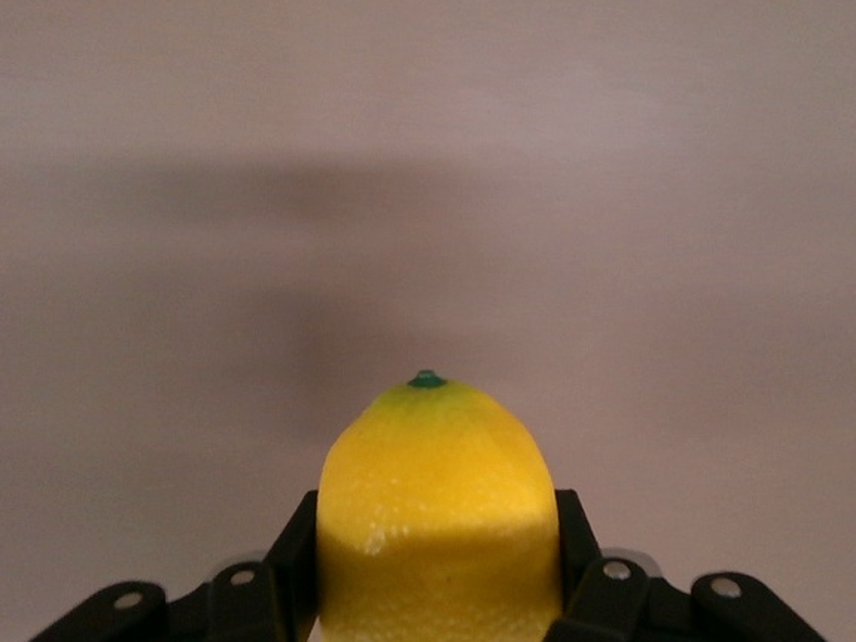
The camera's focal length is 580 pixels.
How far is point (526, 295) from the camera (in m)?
0.310
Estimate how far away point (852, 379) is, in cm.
33.1
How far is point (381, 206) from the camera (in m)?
0.294
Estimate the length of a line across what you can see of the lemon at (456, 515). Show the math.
Real span ≈ 5.3 cm
Opposite edges: (317, 515), (556, 515)
Span in the image = 556 − 317 = 239 px
